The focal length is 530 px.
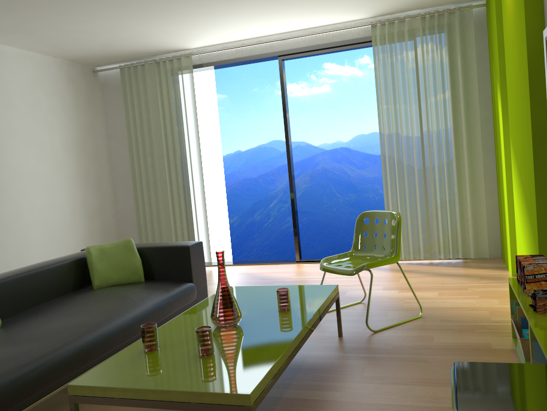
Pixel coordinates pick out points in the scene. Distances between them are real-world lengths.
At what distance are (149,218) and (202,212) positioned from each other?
0.74 metres

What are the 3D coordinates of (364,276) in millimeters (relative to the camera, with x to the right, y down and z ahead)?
(910, 702, 5287)

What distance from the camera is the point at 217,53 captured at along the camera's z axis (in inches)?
249

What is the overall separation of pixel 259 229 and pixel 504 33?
8.89 m

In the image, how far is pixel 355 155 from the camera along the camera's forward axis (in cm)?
1211

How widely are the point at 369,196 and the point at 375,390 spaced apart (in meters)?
9.66

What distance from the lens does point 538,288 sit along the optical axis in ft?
8.96

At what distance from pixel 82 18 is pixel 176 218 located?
8.65ft

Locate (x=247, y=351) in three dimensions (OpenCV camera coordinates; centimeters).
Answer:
(-12, 66, 239)

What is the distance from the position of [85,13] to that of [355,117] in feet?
27.0

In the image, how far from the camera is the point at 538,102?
10.2ft

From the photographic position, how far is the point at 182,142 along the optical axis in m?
6.43

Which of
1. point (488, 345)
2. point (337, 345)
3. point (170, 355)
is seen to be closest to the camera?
point (170, 355)

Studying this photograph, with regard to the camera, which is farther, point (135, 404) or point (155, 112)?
point (155, 112)

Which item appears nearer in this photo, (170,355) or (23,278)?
(170,355)

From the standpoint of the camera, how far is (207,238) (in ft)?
21.2

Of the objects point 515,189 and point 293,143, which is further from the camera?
point 293,143

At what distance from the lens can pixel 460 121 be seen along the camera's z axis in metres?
5.47

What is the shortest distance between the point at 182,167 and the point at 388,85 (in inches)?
103

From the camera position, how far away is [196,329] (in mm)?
2407

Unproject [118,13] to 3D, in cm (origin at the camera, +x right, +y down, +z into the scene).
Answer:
(-138, -170, 467)

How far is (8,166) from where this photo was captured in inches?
209

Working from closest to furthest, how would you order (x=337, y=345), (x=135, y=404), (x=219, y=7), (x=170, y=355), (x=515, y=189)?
1. (x=135, y=404)
2. (x=170, y=355)
3. (x=337, y=345)
4. (x=515, y=189)
5. (x=219, y=7)
